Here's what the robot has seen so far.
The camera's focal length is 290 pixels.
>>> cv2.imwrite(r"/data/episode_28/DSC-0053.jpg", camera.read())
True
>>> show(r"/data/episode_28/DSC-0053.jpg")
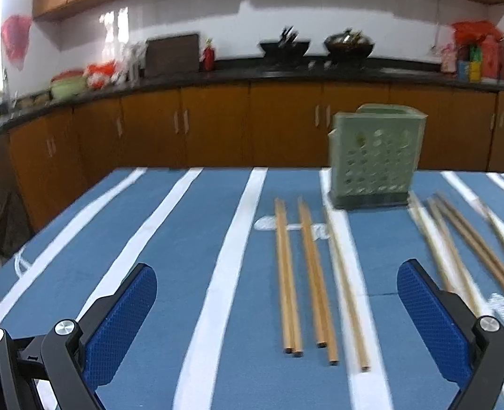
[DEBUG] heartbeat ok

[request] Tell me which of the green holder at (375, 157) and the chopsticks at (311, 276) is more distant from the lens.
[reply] The green holder
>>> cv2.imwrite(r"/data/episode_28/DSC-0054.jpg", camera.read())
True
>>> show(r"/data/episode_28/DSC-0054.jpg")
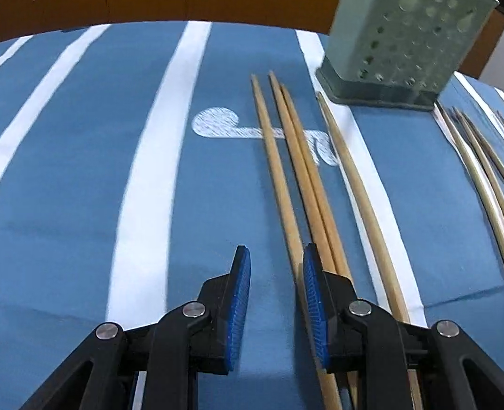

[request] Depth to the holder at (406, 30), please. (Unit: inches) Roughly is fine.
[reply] 7 in
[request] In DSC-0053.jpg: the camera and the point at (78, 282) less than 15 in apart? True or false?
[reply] True
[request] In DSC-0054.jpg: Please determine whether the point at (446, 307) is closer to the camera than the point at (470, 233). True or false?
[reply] True
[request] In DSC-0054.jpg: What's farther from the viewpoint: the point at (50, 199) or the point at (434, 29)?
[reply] The point at (434, 29)
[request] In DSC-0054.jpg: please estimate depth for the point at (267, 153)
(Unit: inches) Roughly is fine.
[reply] 7 in
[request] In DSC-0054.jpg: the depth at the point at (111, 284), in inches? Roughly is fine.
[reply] 5 in
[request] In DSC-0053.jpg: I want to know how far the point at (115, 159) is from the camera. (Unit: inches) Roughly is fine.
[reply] 65 in
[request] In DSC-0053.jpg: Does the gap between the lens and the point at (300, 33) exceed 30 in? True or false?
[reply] True
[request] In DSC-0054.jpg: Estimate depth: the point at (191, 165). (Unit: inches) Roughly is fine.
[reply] 7 in
